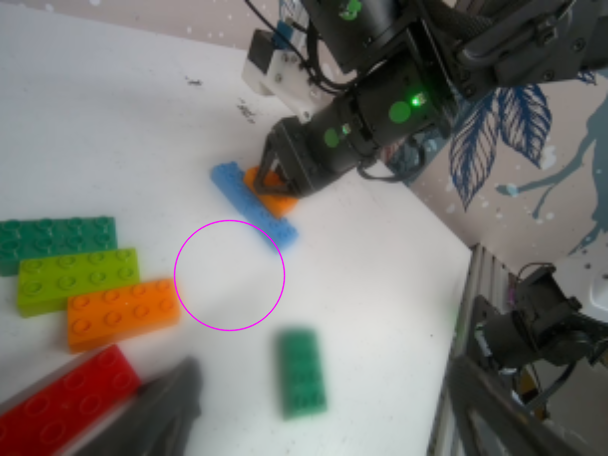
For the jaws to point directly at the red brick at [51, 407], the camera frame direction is down.
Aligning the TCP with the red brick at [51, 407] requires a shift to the left.
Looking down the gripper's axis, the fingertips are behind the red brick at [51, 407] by 20 mm.
